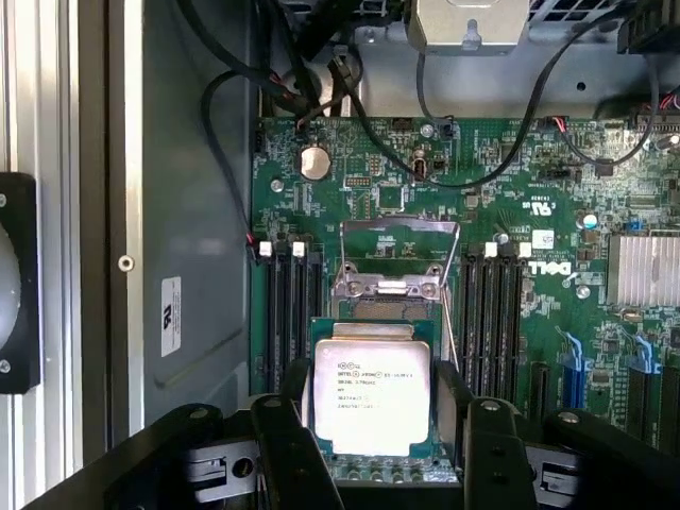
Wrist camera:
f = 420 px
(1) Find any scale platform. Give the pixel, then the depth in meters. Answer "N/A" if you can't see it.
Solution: N/A
